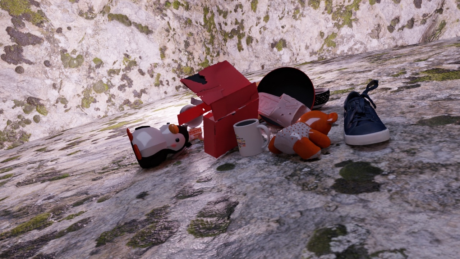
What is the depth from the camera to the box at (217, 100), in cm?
100.1
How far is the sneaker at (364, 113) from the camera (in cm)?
87.3
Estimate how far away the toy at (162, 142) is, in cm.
108.3
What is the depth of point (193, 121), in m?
1.28
